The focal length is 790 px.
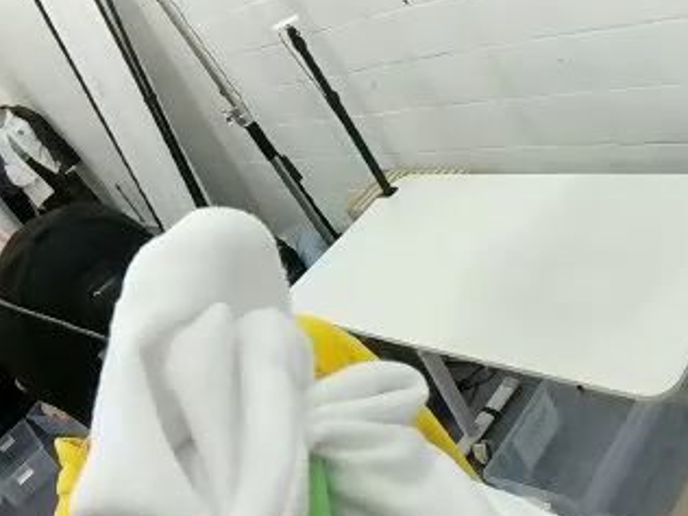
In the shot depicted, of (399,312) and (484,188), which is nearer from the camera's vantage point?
(399,312)

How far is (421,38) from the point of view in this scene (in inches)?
98.49

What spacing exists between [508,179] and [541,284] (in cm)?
47.6

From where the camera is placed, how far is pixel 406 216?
6.909ft

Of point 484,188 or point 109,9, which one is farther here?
point 109,9

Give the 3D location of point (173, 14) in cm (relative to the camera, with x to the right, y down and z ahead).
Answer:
(-55.8, -81.5, 249.8)

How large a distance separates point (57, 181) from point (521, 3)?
4.174m

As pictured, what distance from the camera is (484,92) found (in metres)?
2.507

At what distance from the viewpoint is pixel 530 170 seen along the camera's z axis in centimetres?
262.5

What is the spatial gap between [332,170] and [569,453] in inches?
66.87

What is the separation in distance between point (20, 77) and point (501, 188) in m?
4.349

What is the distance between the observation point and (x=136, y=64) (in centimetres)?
323.2

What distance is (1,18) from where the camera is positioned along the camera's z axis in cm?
469.6

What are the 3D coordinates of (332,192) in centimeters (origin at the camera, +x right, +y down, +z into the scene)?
(-5.2, -29.7, 357.7)

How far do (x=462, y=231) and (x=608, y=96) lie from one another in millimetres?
690

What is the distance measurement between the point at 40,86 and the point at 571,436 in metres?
4.293

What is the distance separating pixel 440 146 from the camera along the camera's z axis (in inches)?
112.31

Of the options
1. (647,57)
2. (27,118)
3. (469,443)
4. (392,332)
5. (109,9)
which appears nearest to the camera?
(392,332)

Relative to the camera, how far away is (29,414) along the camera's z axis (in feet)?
14.373

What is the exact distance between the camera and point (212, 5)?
309.4 cm

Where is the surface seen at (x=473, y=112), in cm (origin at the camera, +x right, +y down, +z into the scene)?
(43.7, -48.7, 259.5)

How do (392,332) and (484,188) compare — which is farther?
(484,188)

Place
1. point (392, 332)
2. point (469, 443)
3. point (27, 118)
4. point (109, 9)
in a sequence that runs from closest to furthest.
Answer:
point (392, 332)
point (469, 443)
point (109, 9)
point (27, 118)
